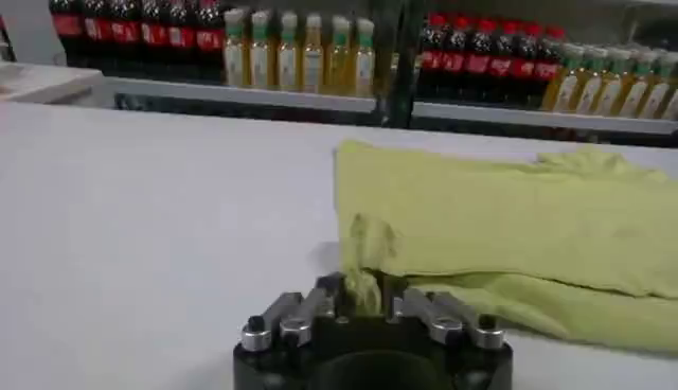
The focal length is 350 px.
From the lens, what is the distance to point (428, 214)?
0.32m

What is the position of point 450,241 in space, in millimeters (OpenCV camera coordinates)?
(90, 34, 285)

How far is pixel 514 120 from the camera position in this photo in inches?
42.10

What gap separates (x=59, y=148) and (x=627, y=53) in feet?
4.53

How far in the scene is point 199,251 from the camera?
0.802ft

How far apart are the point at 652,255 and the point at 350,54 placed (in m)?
0.86

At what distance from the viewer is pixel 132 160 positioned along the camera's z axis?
0.36 meters

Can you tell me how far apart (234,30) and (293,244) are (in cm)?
86.4

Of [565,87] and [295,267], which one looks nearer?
[295,267]

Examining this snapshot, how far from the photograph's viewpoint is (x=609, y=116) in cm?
110.2

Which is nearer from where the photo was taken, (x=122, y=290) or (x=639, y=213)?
(x=122, y=290)

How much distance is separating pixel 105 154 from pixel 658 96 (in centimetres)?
145.3

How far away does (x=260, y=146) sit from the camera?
16.95 inches

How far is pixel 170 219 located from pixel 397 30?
784 mm

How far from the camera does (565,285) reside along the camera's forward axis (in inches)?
9.15

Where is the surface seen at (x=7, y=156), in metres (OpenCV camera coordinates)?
(-0.326, -0.043, 0.341)

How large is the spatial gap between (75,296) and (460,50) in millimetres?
1057

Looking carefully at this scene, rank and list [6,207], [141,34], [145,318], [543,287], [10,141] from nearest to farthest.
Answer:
[145,318] → [543,287] → [6,207] → [10,141] → [141,34]

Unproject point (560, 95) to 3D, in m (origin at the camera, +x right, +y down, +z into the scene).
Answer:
(0.679, -0.319, 1.066)

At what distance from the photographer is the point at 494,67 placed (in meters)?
1.02

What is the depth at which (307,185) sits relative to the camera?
0.35 m

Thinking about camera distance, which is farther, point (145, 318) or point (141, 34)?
point (141, 34)

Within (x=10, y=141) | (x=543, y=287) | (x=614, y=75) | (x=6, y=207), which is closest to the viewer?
(x=543, y=287)
